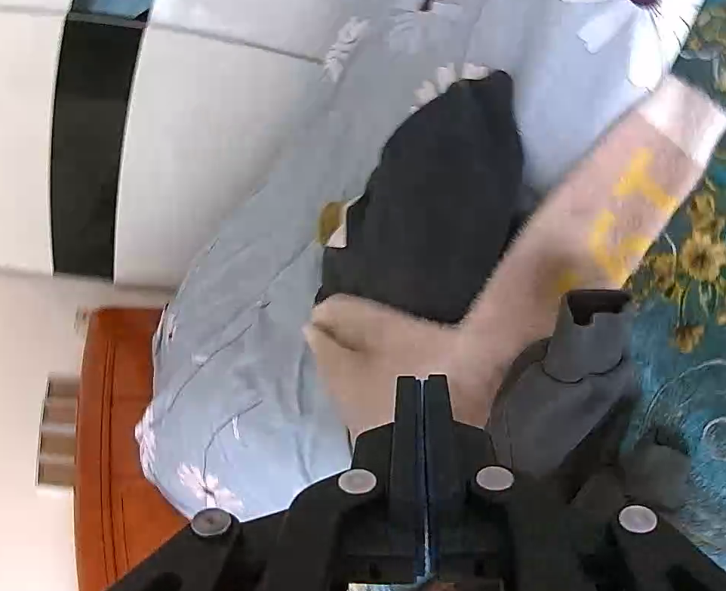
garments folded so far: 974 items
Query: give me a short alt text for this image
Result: a robot gripper over a jumble of cloth items on floral bedding.
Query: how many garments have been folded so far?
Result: 974 items
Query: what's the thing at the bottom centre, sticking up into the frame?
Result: a black gripper
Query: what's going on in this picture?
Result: a black gripper is reaching toward a pile of beige, black and grey cloth items lying on flowered fabric, with the whole view turned sideways.
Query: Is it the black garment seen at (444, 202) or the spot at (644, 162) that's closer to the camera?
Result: The spot at (644, 162).
